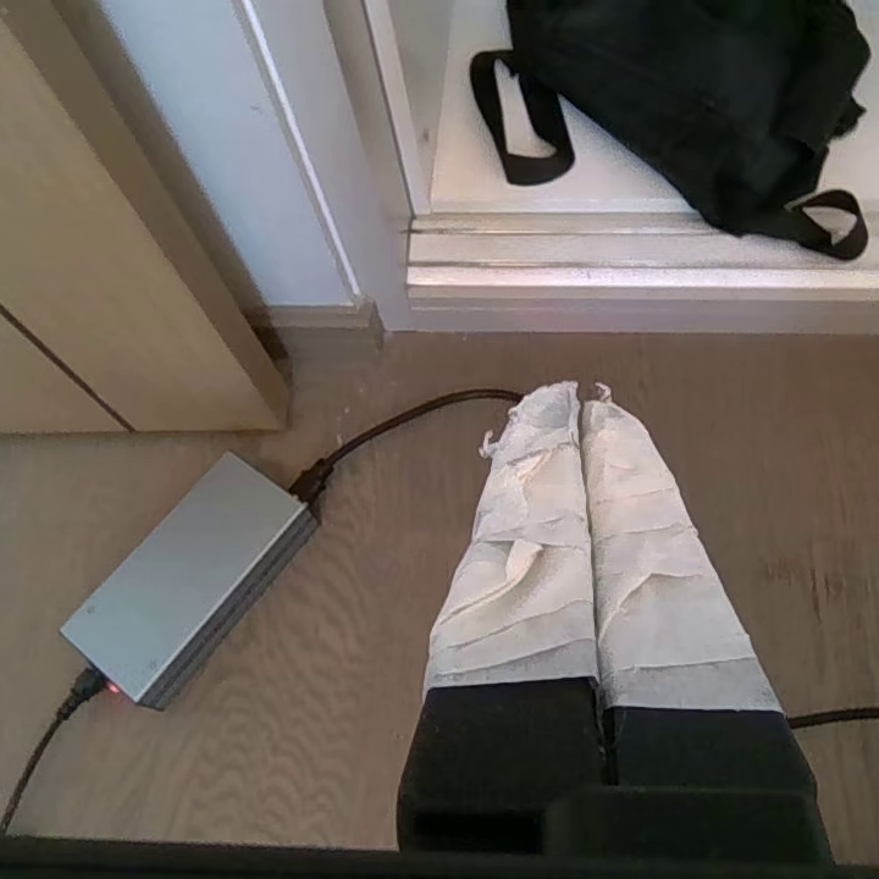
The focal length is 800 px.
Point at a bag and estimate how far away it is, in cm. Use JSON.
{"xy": [689, 98], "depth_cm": 76.2}
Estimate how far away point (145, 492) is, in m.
0.81
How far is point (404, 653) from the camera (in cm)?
71.3
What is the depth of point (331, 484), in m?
0.79
